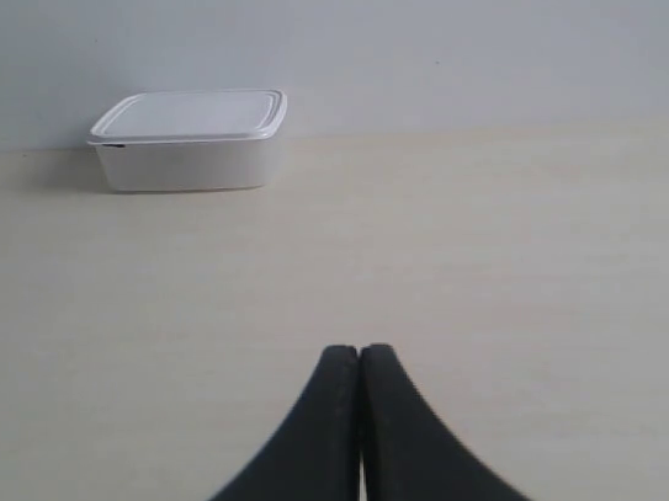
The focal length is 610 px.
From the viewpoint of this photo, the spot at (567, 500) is 12.1 inches away.
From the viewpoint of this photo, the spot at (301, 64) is 26.6 inches away.
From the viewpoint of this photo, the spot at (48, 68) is 27.2 inches away.
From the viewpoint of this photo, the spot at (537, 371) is 15.0 inches away.
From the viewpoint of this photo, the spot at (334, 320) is 17.2 inches away.
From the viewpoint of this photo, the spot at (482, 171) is 24.5 inches away.
